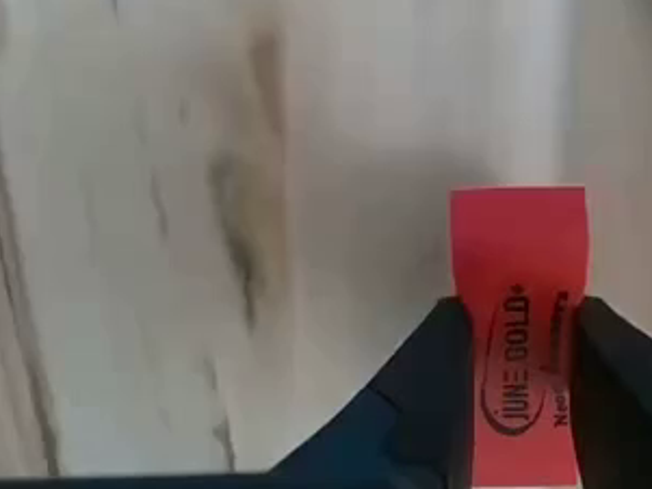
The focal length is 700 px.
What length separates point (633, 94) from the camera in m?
0.104

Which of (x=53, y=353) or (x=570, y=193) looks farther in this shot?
(x=53, y=353)

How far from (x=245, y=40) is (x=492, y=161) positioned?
0.044 metres

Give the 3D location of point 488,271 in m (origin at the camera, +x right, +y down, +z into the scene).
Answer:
(0.023, 0.004, 0.096)

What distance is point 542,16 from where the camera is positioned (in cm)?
10.4

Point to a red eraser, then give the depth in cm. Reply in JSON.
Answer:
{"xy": [516, 327], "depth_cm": 9.7}

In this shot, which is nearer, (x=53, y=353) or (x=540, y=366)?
(x=540, y=366)

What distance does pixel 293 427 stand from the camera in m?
0.132

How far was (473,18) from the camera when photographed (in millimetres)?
106

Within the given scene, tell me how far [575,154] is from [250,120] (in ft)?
0.174

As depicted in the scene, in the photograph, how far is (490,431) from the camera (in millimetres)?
102

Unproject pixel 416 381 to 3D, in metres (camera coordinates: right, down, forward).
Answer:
(0.010, 0.015, 0.076)

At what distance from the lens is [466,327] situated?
9.4 cm

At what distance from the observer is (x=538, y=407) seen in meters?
0.100

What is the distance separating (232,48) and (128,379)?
6.2 cm

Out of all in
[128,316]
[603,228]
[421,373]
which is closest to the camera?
[421,373]

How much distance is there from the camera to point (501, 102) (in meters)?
0.109

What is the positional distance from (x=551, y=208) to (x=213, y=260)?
0.060 meters
